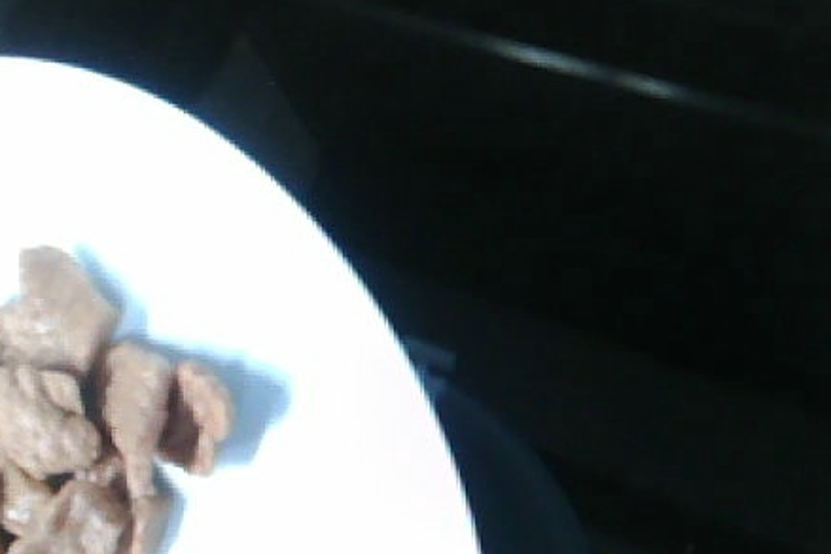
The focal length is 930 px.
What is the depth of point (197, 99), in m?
0.23
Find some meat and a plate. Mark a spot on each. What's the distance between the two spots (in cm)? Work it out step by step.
Meat: pixel (57, 326), depth: about 15.0 cm
Plate: pixel (330, 520), depth: about 13.8 cm
Offset in the image plane: about 5.4 cm
Depth offset = 15.0 - 13.8 = 1.2 cm
Distance = sqrt(offset in the image plane^2 + depth offset^2) = sqrt(5.4^2 + 1.2^2) = 5.5 cm
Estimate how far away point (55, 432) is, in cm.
14.6
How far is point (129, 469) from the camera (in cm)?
14.7
